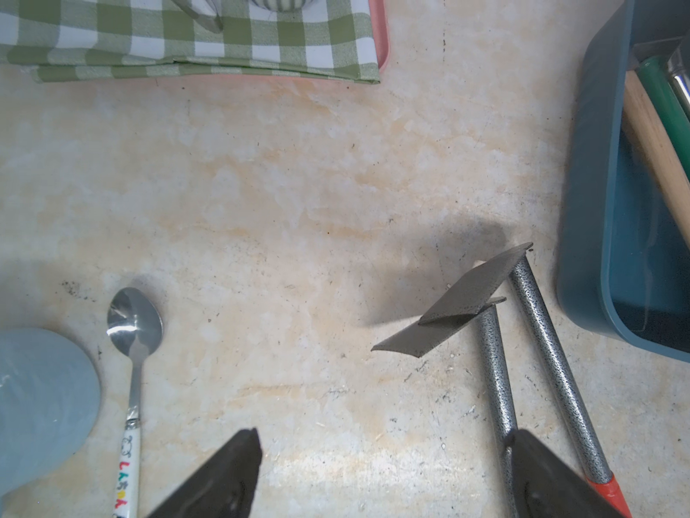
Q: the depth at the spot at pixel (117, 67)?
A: 0.248 meters
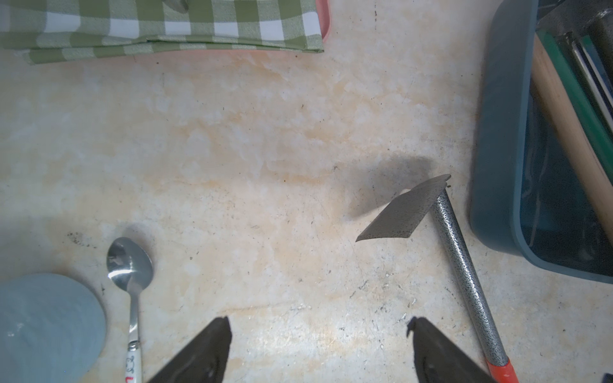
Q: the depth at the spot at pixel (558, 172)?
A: 0.307 meters
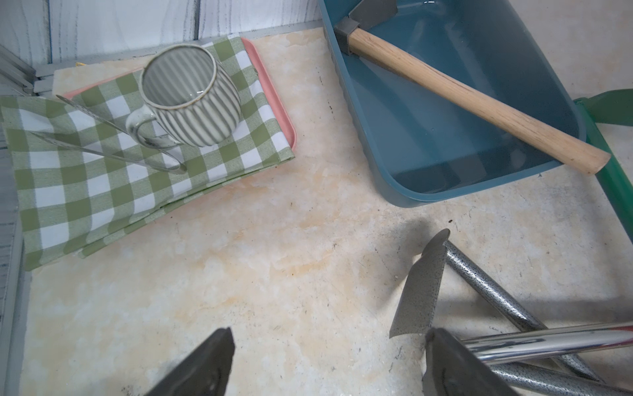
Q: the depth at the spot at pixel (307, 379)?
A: 0.237 meters
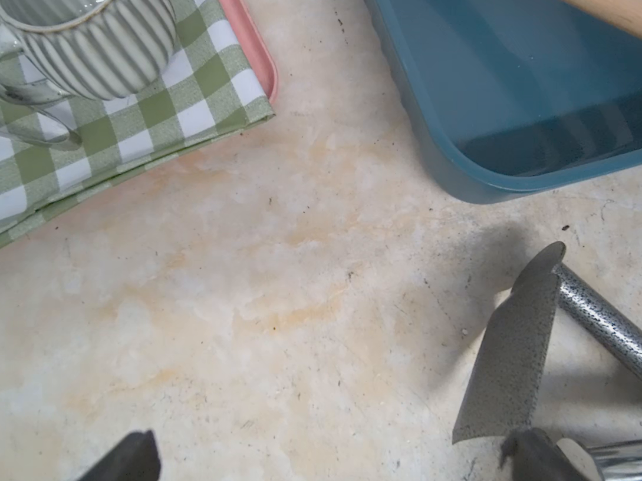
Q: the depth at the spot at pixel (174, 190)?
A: 0.282 meters
